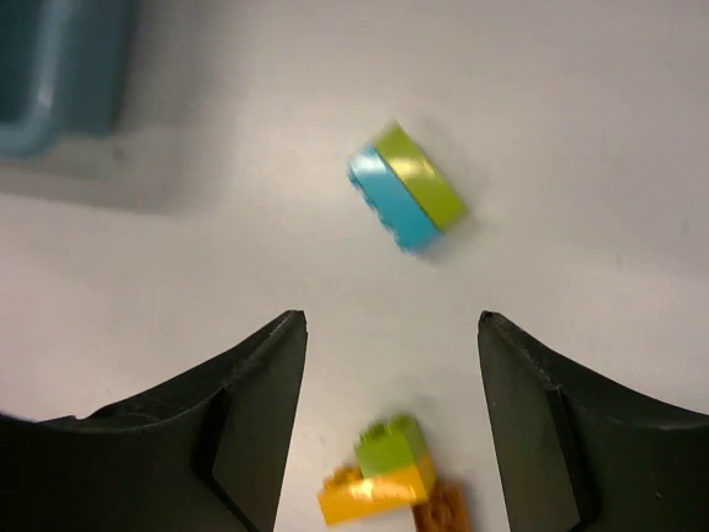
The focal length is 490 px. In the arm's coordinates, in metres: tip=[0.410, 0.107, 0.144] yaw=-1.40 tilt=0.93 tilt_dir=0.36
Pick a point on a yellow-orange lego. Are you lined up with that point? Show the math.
Yellow-orange lego: at (351, 496)
Going straight down, the gripper lands at: (454, 300)
Offset right in the image ≈ -0.055 m
Offset up in the image ≈ -0.108 m
Image right, in the arm's axes = (cos(yaw), sin(yaw)) = (cos(-1.40), sin(-1.40)) = (0.170, -0.985)
Image up, in the arm's axes = (-sin(yaw), cos(yaw)) = (0.985, 0.170)
Move = offset right × image right + offset up × image up = -0.055 × (0.170, -0.985) + (-0.108) × (0.985, 0.170) = (-0.116, 0.036) m
Target = tip + move = (0.410, 0.107) + (-0.116, 0.036) = (0.294, 0.143) m
Distance to move = √((-0.116)² + 0.036²) = 0.121 m
Lined up (within 0.02 m)? 0.121 ≥ 0.02, so no
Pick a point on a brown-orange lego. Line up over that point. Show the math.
Brown-orange lego: at (441, 520)
Going straight down, the gripper lands at: (454, 300)
Offset right in the image ≈ -0.008 m
Offset up in the image ≈ -0.125 m
Image right, in the arm's axes = (cos(yaw), sin(yaw)) = (cos(-1.40), sin(-1.40)) = (0.170, -0.985)
Image up, in the arm's axes = (-sin(yaw), cos(yaw)) = (0.985, 0.170)
Move = offset right × image right + offset up × image up = -0.008 × (0.170, -0.985) + (-0.125) × (0.985, 0.170) = (-0.124, -0.013) m
Target = tip + move = (0.410, 0.107) + (-0.124, -0.013) = (0.286, 0.094) m
Distance to move = √((-0.124)² + (-0.013)²) = 0.125 m
Lined up to begin with (within 0.02 m)? 0.125 ≥ 0.02, so no
